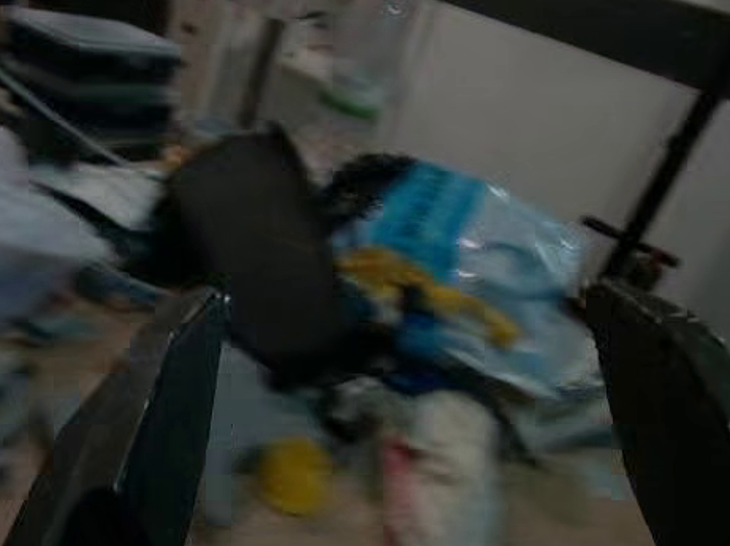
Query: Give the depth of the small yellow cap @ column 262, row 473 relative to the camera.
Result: 29.3 cm
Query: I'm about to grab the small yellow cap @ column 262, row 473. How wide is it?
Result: 3.4 cm
